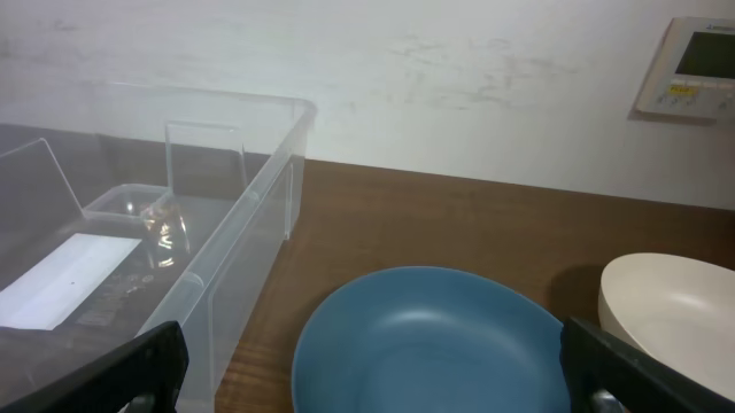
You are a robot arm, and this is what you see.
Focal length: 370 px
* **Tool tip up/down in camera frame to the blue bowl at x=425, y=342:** down
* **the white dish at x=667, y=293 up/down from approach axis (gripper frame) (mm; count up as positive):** -167
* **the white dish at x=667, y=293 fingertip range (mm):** 424
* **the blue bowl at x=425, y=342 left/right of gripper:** right
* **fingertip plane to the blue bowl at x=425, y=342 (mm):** 163
